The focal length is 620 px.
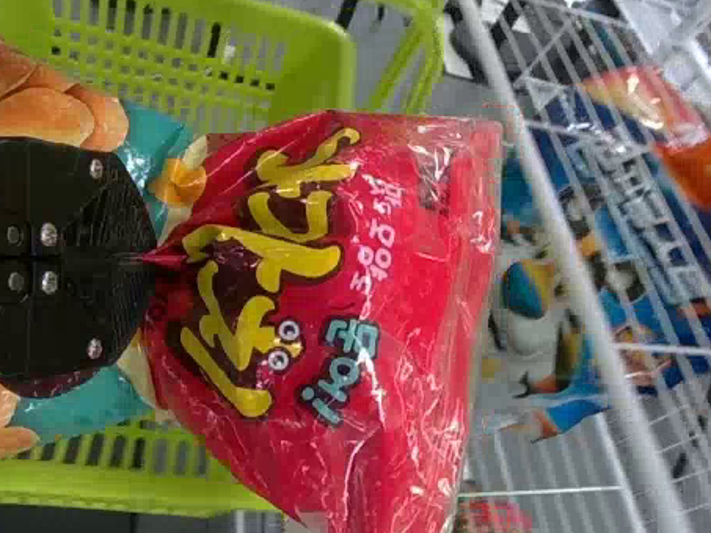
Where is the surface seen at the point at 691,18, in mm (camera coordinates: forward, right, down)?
(558, 310, -230)

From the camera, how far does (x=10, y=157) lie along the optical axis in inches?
4.77

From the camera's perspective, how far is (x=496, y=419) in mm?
569

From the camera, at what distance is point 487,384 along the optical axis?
551 mm

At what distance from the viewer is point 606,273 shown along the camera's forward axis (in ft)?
1.569

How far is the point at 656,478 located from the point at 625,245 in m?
0.251

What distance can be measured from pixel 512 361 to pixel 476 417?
7.2cm

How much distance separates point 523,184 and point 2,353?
501 mm

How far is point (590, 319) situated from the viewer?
30.5cm

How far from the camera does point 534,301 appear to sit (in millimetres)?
521

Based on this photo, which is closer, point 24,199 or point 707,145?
point 24,199

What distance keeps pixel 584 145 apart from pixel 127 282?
44.8 cm

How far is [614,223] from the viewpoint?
0.486 m

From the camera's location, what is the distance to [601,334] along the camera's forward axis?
0.982 feet

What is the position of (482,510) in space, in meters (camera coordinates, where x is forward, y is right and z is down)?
(0.577, 0.118, 0.228)

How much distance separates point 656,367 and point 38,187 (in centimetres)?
44.2

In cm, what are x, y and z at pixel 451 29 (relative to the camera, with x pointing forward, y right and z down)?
(232.9, 36.4, -90.8)

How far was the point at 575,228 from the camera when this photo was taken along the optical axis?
510 millimetres

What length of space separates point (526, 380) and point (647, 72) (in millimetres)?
295
